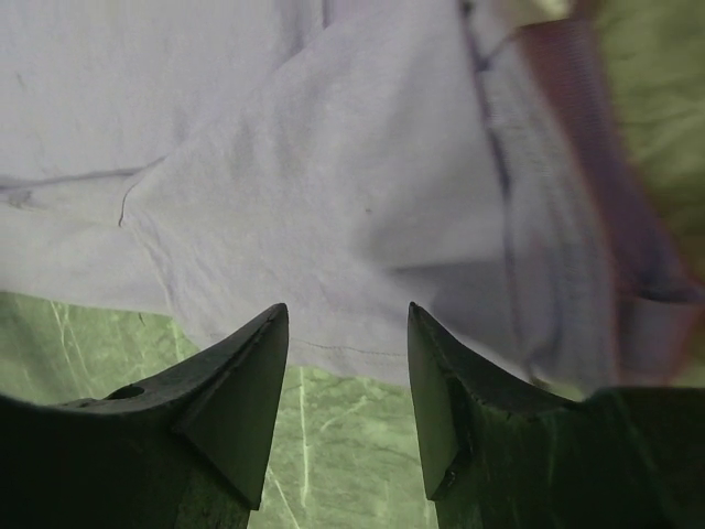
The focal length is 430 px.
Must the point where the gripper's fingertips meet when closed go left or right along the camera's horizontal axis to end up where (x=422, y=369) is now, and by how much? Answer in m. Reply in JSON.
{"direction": "right", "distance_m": 0.021}

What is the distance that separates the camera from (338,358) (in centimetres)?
20.7

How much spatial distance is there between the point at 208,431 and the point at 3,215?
40.8 cm

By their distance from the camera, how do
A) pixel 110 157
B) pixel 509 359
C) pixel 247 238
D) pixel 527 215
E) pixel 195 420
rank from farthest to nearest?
1. pixel 110 157
2. pixel 247 238
3. pixel 509 359
4. pixel 527 215
5. pixel 195 420

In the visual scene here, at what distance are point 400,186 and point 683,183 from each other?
8.4 centimetres

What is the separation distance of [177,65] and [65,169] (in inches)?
5.71

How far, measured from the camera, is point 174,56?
0.19m

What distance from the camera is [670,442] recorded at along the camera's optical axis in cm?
3.1

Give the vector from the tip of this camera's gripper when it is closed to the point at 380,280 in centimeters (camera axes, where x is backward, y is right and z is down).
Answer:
(-2.8, 1.3, -1.1)

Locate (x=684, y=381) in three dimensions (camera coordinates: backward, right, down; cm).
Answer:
(-13.0, 9.8, 3.6)

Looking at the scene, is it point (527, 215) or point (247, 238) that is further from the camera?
point (247, 238)

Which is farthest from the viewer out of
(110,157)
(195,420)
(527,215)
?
(110,157)

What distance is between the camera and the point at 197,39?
7.21 inches

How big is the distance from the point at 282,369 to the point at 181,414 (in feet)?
0.24

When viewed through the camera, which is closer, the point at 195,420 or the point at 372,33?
the point at 195,420

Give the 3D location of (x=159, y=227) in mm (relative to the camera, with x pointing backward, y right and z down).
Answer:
(-248, -116, -20)

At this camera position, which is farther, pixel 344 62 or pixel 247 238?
pixel 247 238

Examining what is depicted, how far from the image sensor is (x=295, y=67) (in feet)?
0.53

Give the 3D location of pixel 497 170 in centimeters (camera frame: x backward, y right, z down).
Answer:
(-13.5, 4.3, -2.9)

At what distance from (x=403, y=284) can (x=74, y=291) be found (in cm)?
30.1

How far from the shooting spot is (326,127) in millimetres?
165

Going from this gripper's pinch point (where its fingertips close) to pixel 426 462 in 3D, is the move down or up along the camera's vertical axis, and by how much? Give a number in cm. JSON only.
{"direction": "down", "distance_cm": 3.0}

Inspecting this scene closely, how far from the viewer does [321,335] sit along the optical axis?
0.682 feet

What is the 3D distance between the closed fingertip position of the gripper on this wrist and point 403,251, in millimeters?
36

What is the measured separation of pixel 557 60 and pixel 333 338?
143mm

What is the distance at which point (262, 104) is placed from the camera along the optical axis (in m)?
0.17

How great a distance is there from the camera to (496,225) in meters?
0.14
